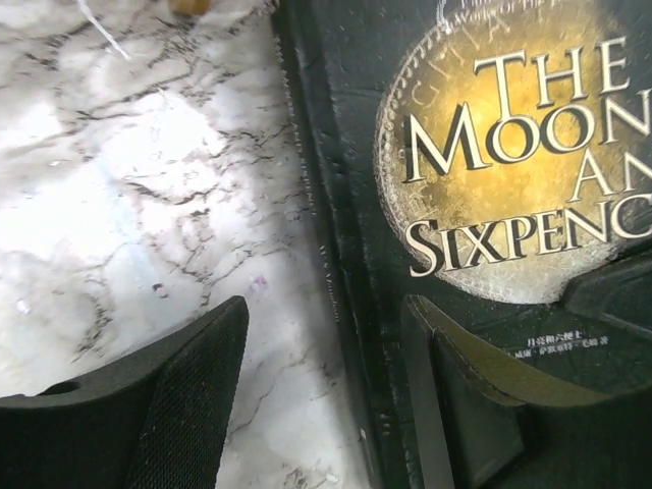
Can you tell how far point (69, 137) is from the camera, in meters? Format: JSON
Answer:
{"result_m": 0.151}
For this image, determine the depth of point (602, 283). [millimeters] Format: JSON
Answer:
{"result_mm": 153}
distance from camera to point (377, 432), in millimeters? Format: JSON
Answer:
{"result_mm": 179}
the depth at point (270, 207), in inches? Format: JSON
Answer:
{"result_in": 7.2}
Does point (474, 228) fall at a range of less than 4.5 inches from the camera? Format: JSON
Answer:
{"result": false}
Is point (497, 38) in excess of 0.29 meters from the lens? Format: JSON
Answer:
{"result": false}
